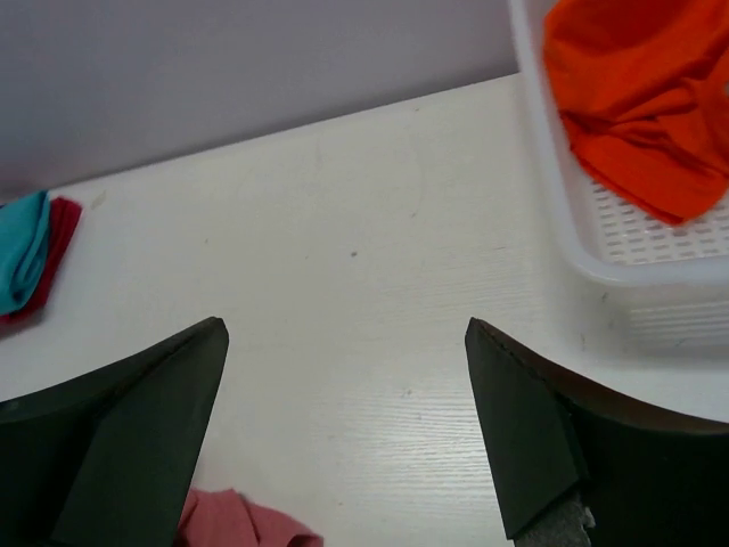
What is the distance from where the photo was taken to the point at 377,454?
0.357 m

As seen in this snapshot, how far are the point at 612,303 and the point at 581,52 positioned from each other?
227mm

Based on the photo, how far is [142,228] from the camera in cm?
61.5

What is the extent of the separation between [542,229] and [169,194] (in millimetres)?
502

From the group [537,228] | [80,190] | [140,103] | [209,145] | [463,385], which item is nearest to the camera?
[463,385]

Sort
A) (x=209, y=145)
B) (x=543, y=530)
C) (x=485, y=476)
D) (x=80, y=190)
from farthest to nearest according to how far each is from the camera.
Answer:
(x=80, y=190) > (x=209, y=145) > (x=485, y=476) > (x=543, y=530)

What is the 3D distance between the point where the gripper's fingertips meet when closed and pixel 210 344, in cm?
4.3

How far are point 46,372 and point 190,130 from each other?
0.364 meters

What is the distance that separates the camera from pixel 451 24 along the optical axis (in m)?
0.473

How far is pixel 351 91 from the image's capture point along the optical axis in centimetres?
55.2

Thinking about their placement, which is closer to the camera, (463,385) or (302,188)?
(463,385)

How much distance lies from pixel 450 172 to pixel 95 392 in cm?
43.4

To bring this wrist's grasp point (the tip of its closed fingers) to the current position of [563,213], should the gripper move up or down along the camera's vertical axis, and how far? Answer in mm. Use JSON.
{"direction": "up", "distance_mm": 60}

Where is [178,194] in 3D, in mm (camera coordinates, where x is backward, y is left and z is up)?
(-624, 262, 121)

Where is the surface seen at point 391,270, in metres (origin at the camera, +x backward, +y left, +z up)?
(-0.438, -0.026, 0.009)

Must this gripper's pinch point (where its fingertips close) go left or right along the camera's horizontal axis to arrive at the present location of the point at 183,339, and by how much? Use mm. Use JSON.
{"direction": "left", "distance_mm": 42}

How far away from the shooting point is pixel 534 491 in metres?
0.092

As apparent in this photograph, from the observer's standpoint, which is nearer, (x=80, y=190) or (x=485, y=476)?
(x=485, y=476)

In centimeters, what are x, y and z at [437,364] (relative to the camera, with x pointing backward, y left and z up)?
(-37.6, -6.1, -7.0)

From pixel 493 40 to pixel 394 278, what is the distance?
11.39 inches

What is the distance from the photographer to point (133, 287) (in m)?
0.562

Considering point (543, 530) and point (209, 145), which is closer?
point (543, 530)

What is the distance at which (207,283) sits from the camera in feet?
1.701

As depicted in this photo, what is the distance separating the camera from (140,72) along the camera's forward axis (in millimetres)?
546

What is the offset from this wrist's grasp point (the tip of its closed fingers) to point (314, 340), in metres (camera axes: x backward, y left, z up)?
(-0.280, 0.042, -0.041)

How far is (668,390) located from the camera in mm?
308

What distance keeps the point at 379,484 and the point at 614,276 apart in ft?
0.745
